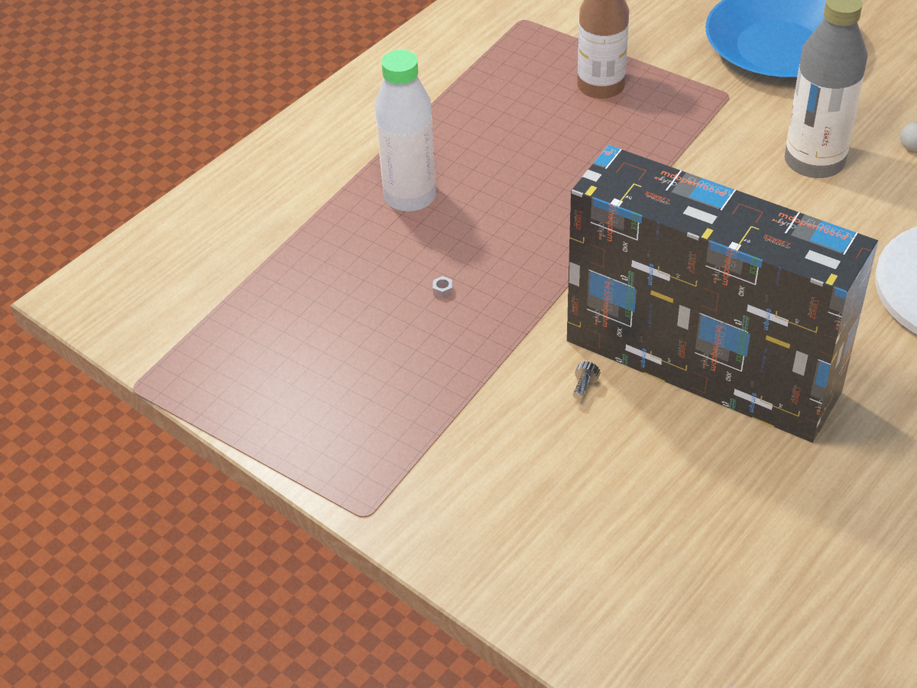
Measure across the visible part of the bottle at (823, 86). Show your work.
Real size ≈ 5.4 cm
Endpoints: (796, 82), (859, 92)
Apparent size = √((859 - 796)² + (92 - 82)²) = 64 px
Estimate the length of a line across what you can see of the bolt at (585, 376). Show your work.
Real size ≈ 3.1 cm
Endpoints: (575, 397), (592, 363)
Apparent size = √((592 - 575)² + (397 - 363)²) = 38 px
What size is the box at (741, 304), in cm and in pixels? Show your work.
Real size ≈ 22.4 cm
Endpoints: (569, 243), (853, 344)
Apparent size = √((853 - 569)² + (344 - 243)²) = 301 px
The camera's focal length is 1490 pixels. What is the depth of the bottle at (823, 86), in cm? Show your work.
Distance from the camera = focal length × real size / apparent size = 1490 × 5.4 / 64 = 125.7 cm
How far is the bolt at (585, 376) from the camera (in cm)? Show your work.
Distance from the camera = focal length × real size / apparent size = 1490 × 3.1 / 38 = 121.6 cm
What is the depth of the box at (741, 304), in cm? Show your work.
Distance from the camera = focal length × real size / apparent size = 1490 × 22.4 / 301 = 110.9 cm
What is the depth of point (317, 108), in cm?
143.2
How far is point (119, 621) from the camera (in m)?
2.155
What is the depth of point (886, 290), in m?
1.222
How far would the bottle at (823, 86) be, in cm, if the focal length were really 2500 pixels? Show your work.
Distance from the camera = focal length × real size / apparent size = 2500 × 5.4 / 64 = 210.9 cm
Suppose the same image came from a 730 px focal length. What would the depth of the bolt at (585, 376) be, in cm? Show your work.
Distance from the camera = focal length × real size / apparent size = 730 × 3.1 / 38 = 59.6 cm
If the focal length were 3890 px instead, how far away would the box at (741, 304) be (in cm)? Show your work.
Distance from the camera = focal length × real size / apparent size = 3890 × 22.4 / 301 = 289.5 cm
